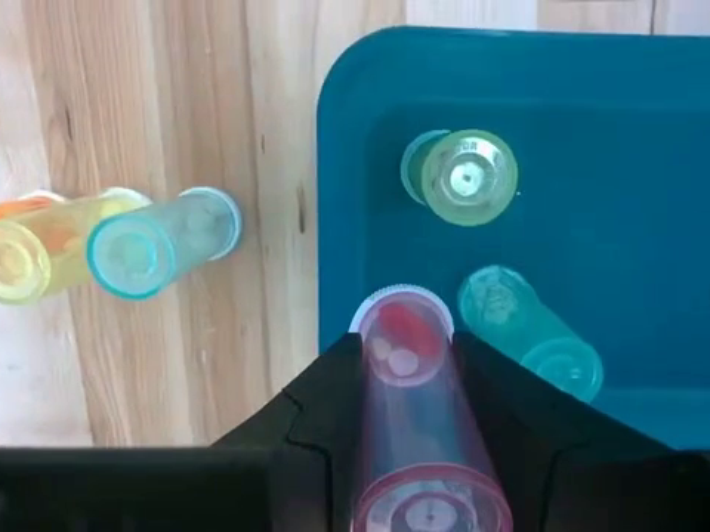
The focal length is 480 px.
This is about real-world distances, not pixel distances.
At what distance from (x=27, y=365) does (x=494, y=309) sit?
18.5 cm

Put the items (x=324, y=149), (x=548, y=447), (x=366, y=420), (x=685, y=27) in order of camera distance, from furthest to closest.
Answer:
(x=685, y=27) → (x=324, y=149) → (x=366, y=420) → (x=548, y=447)

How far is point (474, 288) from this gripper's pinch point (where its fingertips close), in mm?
73

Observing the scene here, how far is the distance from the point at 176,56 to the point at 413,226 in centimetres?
10.1

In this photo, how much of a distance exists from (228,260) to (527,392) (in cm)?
13.3

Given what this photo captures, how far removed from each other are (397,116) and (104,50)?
0.103 meters

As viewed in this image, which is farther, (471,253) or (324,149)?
(471,253)

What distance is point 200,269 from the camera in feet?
0.602

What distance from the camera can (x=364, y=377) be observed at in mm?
92

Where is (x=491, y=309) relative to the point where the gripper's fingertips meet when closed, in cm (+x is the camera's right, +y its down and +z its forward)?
(3.4, -0.5, 5.2)

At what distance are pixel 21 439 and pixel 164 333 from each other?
3.27 inches

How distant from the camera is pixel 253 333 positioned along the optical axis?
0.189 meters

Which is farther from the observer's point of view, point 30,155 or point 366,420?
point 30,155

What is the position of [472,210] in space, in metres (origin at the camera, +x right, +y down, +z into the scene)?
(0.027, -0.013, 0.111)

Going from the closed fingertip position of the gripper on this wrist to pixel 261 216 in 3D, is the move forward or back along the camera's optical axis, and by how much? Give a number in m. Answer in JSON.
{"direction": "forward", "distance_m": 0.069}

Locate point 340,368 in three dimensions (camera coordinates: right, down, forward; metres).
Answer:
(-0.002, 0.018, 0.085)

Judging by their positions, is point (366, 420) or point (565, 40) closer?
point (366, 420)

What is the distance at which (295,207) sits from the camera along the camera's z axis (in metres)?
0.177

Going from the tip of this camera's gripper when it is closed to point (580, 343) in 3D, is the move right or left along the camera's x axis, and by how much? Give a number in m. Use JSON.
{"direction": "right", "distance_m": 0.044}

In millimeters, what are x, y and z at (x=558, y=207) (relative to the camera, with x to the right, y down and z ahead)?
(73, -21, 172)

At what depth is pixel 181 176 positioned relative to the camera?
0.575 feet

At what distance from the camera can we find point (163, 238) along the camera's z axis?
12.1 cm

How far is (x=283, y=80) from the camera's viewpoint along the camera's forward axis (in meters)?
0.166

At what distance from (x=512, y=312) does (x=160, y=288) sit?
0.102 meters

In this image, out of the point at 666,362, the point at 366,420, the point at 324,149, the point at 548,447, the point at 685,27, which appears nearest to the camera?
the point at 548,447

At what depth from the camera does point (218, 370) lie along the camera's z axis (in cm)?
19.3

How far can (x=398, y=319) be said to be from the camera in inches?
4.44
